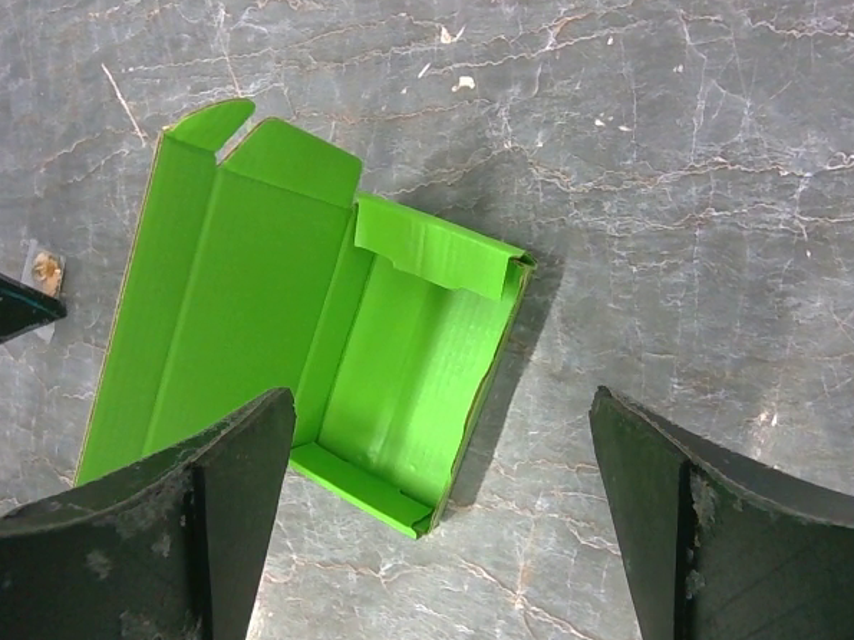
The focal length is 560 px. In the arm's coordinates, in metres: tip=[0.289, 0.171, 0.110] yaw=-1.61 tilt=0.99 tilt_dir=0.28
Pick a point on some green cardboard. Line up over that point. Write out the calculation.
Green cardboard: pixel (273, 274)
Spot straight below the gripper: (537, 381)
Offset right in the image: about -0.083 m
Offset up in the image: about 0.042 m
Image right, in the arm's axes = (cos(yaw), sin(yaw)) = (cos(-1.61), sin(-1.61)) = (-0.039, -0.999)
Image up, in the arm's axes = (-sin(yaw), cos(yaw)) = (0.999, -0.039)
Move = offset right * image right + offset up * image up = -0.083 * (-0.039, -0.999) + 0.042 * (0.999, -0.039) = (0.045, 0.081) m
New position = tip + move = (0.289, 0.171) + (0.045, 0.081) = (0.334, 0.252) m
Length of the move = sqrt(0.045^2 + 0.081^2) = 0.093 m
Lined up already (within 0.02 m)? 0.093 >= 0.02, so no
